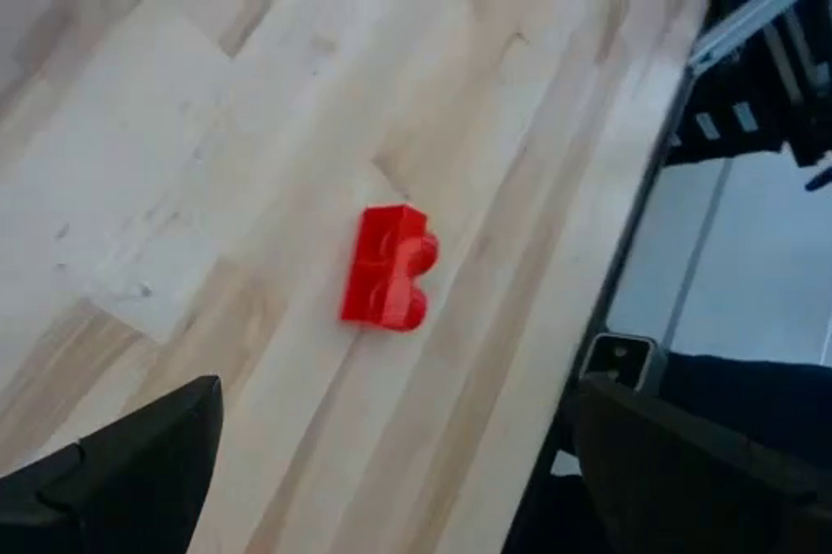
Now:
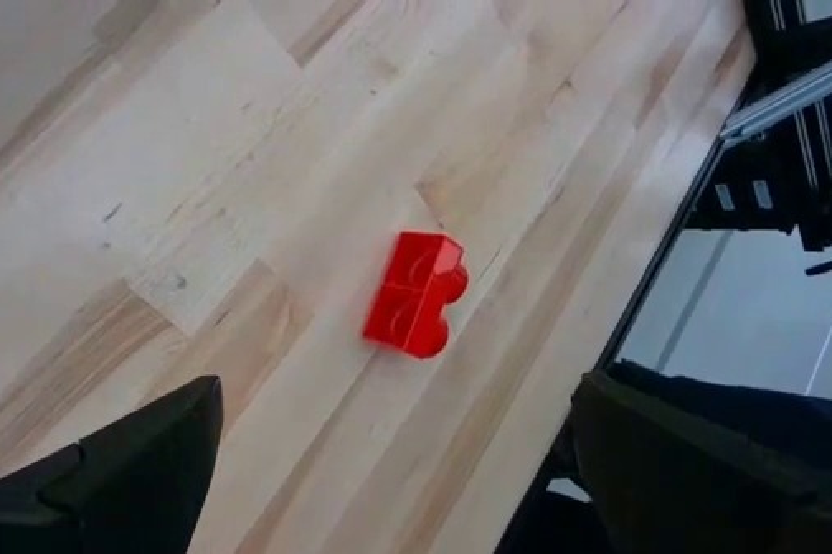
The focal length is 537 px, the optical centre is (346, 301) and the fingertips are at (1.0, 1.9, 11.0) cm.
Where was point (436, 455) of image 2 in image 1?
[438, 427]
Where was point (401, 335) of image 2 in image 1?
[380, 312]
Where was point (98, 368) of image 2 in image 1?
[74, 388]
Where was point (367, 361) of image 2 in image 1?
[350, 343]
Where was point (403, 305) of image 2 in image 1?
[378, 281]
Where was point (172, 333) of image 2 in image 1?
[144, 343]
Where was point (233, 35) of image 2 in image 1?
[158, 37]
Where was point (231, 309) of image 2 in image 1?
[201, 310]
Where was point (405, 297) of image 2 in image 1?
[379, 273]
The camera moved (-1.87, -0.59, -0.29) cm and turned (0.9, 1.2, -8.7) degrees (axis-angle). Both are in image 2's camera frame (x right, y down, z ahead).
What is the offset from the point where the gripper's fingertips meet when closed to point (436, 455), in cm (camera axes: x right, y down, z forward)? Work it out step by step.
Match in image 1: (438, 427)
Lens distortion: small
With the camera's turn undone = (438, 427) rotated by (-0.9, -1.2, 8.7) degrees = (406, 447)
Parallax in x = 406 - 436 = -30 px
Pixels from centre = 406 - 346 = 60 px
Depth = (focal length · move right - pixels from centre · move ahead) / parallax = (537 · (-1.87) - 60 · (-0.29)) / (-30) = (-1004.19 - (-17.4)) / (-30) = -986.79 / (-30) = 32.9 cm
Right of the camera = (x - centre x) · depth / focal length = (436 - 346) · 32.9 / 537 = 5.5 cm
Down from the camera = (y - centre y) · depth / focal length = (455 - 301) · 32.9 / 537 = 9.4 cm
Offset = (right, down, depth) - fingertips = (5.5, 9.4, 32.9) - (1.0, 1.9, 11.0) = (4.5, 7.5, 21.9) cm
Between the fingers? no
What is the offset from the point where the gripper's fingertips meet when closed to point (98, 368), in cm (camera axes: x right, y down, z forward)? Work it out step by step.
Match in image 1: (74, 388)
Lens distortion: small
With the camera's turn undone = (74, 388) rotated by (-0.9, -1.2, 8.7) degrees = (48, 354)
Parallax in x = 48 - 98 = -50 px
Pixels from centre = 48 - 346 = -298 px
Depth = (focal length · move right - pixels from centre · move ahead) / parallax = (537 · (-1.87) - (-298) · (-0.29)) / (-50) = (-1004.19 - 86.42) / (-50) = -1090.61 / (-50) = 21.8 cm
Right of the camera = (x - centre x) · depth / focal length = (98 - 346) · 21.8 / 537 = -10.1 cm
Down from the camera = (y - centre y) · depth / focal length = (368 - 301) · 21.8 / 537 = 2.7 cm
Offset = (right, down, depth) - fingertips = (-10.1, 2.7, 21.8) - (1.0, 1.9, 11.0) = (-11.1, 0.8, 10.8) cm
Between the fingers? no
